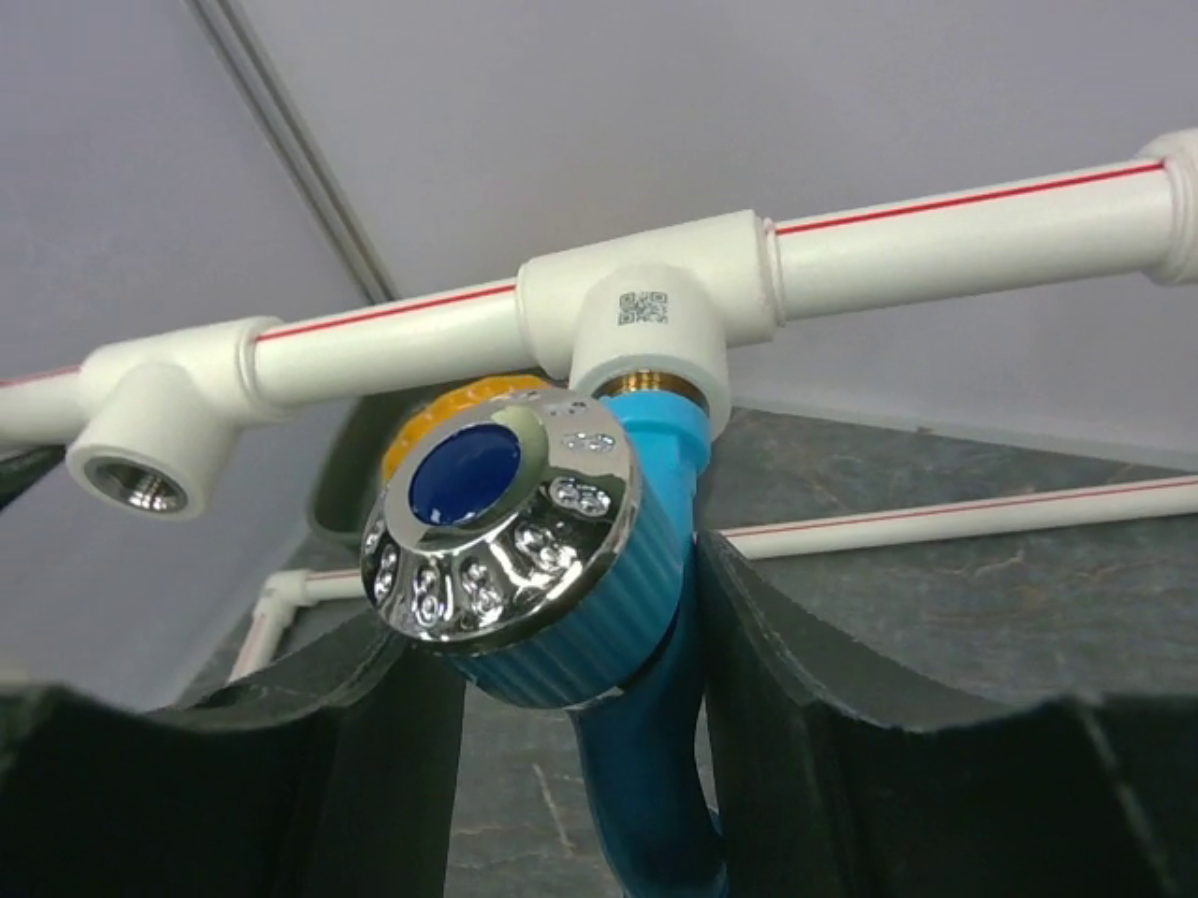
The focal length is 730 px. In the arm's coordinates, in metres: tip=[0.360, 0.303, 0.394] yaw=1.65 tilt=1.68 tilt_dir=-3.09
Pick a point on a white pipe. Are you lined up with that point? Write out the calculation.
White pipe: pixel (1092, 223)
Spot straight below the gripper: below the picture
Error right in the picture: about 0.119 m
Error up in the picture: about 0.053 m
Picture right, in the arm's axes = (cos(yaw), sin(yaw)) = (cos(1.65), sin(1.65)) = (-0.079, 0.997)
Picture up, in the arm's axes = (-sin(yaw), cos(yaw)) = (-0.997, -0.079)
Move = error right * picture right + error up * picture up = 0.119 * (-0.079, 0.997) + 0.053 * (-0.997, -0.079) = (-0.062, 0.114) m
Goal = tip + move = (0.360, 0.303) + (-0.062, 0.114) = (0.298, 0.417) m
Distance to move = sqrt((-0.062)^2 + 0.114^2) = 0.130 m
Lined up (within 0.02 m)? 0.130 >= 0.02, so no
